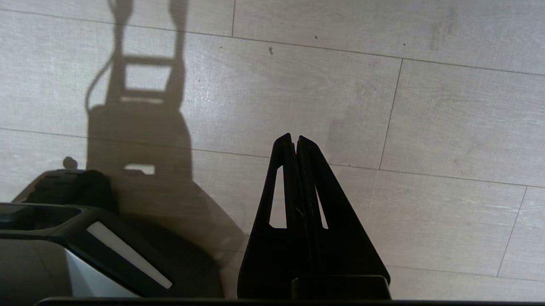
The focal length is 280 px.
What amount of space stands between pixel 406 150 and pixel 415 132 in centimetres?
3.7

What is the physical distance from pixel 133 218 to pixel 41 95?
27.2 cm

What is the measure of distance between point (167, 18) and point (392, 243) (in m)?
0.59

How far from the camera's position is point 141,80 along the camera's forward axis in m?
0.47

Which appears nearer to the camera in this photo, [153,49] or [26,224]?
[26,224]

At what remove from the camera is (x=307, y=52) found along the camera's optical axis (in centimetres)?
46.6

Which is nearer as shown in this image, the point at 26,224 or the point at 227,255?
the point at 26,224

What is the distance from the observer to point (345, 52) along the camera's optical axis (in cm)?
46.6

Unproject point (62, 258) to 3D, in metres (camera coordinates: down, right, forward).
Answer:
(0.105, -0.209, 0.268)

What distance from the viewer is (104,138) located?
0.50 metres

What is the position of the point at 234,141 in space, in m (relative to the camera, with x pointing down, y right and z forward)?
(-0.020, -0.071, 0.500)

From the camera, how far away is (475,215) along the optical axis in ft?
1.77

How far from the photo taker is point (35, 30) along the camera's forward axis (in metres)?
0.45

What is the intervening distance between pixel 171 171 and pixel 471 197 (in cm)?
58.1

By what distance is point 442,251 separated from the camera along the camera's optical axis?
55.6cm

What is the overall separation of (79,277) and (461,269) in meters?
0.67

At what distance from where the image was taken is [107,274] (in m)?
0.28

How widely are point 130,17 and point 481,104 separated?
2.067ft

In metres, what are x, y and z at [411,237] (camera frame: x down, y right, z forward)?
(0.171, 0.277, 0.547)

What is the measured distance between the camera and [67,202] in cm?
39.5
